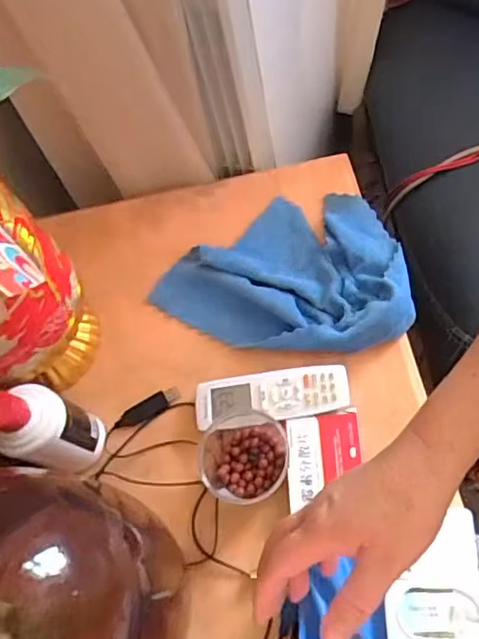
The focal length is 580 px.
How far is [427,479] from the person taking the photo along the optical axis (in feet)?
1.06

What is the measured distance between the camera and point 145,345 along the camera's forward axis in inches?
26.47

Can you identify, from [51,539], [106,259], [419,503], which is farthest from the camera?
[106,259]

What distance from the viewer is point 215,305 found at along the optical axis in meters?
0.67

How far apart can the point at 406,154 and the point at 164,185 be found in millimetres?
519

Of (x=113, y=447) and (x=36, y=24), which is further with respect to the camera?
(x=113, y=447)

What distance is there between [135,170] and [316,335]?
1.089ft

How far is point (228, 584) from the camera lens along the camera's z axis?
563 millimetres

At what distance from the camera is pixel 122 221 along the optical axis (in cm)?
70.8

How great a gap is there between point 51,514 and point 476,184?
628mm

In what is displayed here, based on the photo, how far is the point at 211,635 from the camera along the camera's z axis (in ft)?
1.85

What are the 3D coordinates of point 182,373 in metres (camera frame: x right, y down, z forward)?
(-0.057, 0.056, 0.650)

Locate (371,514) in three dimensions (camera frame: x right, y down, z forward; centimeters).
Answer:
(7.7, 10.9, 32.6)

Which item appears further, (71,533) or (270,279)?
(270,279)

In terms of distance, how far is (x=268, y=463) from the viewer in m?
0.57

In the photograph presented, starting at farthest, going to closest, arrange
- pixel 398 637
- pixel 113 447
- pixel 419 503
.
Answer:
pixel 113 447, pixel 398 637, pixel 419 503

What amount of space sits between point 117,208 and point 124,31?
0.22 m

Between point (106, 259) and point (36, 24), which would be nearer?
point (36, 24)

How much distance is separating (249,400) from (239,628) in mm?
210

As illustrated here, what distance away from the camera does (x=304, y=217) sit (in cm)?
69.5

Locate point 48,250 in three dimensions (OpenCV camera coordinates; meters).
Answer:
(-0.162, -0.063, 0.530)

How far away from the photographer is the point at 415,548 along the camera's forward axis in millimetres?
325

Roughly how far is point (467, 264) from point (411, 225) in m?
0.09
